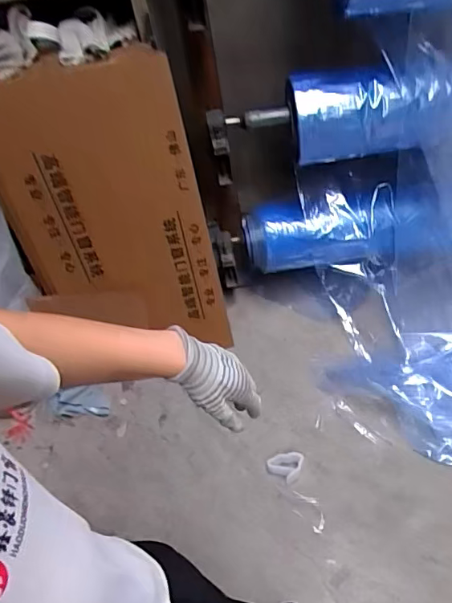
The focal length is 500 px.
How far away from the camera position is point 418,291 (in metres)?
1.730

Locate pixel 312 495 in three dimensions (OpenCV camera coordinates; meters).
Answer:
(0.262, 0.586, 1.412)

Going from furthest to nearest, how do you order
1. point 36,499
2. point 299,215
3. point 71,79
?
point 299,215
point 71,79
point 36,499

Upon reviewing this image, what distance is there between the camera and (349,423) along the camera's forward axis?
1.540 meters

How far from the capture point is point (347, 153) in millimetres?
1519

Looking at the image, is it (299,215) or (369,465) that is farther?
(299,215)

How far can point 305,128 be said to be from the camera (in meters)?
1.478

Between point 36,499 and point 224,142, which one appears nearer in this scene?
point 36,499

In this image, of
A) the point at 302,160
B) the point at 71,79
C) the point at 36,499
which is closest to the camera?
the point at 36,499

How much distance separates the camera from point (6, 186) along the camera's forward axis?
1.468 meters

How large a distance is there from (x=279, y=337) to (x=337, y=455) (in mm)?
518

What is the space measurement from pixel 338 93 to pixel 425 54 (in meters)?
0.252

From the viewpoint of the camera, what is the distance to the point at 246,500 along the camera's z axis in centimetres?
144.4

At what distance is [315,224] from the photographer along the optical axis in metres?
1.717

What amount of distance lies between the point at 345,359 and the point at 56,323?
4.412 feet

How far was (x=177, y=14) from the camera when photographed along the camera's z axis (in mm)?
1358

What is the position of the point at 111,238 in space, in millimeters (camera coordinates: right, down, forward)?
(-318, -166, 1558)

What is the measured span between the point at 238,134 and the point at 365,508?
46.30 inches

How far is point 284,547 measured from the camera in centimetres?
131.9

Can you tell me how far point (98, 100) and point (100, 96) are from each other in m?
0.012

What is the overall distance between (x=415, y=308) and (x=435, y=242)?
0.778 feet

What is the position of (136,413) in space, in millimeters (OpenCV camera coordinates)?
(-299, 387, 1703)

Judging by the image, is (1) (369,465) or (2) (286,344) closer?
(1) (369,465)
